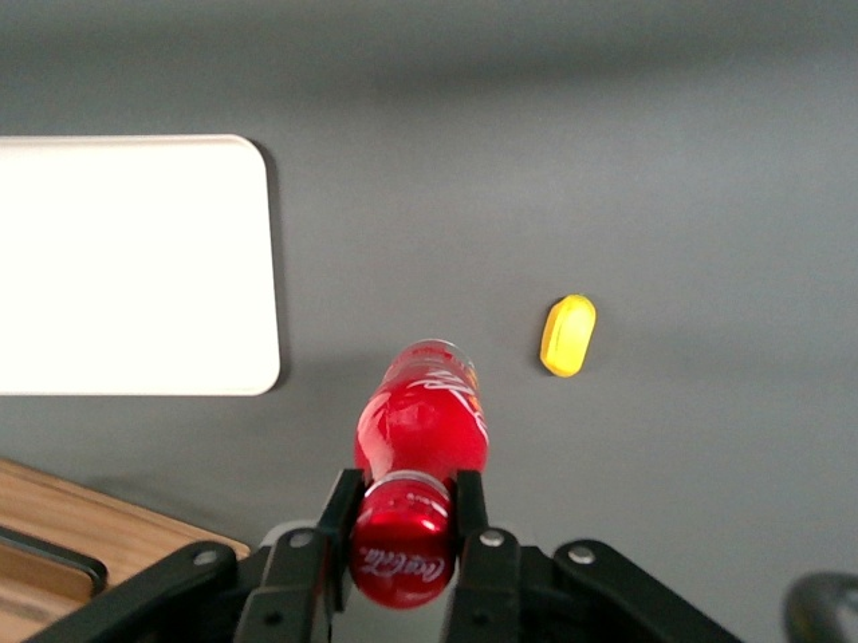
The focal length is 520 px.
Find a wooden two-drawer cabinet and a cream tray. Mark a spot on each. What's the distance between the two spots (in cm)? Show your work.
Wooden two-drawer cabinet: pixel (69, 529), depth ≈ 52.8 cm
Cream tray: pixel (128, 261), depth ≈ 53.1 cm
Difference across the image ≈ 28.4 cm
Depth difference = 53.1 − 52.8 = 0.3 cm
Straight-line distance = √(difference across the image² + depth difference²) = √(28.4² + 0.3²) = 28.4 cm
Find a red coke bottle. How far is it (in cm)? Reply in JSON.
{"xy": [417, 419], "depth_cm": 17.4}
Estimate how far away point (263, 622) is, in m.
0.077
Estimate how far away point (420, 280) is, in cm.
53.3
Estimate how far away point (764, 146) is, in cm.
50.1
